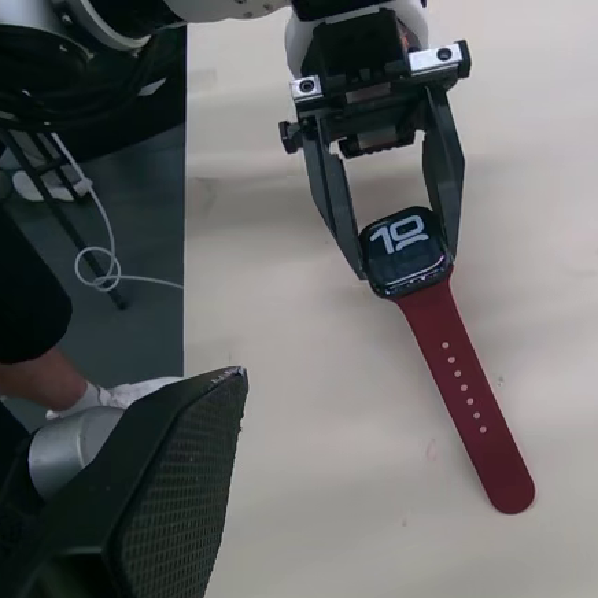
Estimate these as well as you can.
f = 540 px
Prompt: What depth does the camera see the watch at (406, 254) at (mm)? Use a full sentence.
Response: The camera is separated from the watch at (406, 254) by 203 millimeters.

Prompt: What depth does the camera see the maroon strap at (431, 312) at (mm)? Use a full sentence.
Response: The camera is separated from the maroon strap at (431, 312) by 210 millimeters.

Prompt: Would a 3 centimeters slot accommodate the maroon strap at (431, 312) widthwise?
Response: yes

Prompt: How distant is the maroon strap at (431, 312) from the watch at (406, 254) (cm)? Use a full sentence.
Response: The watch at (406, 254) and the maroon strap at (431, 312) sit about 2.5 centimeters from each other.

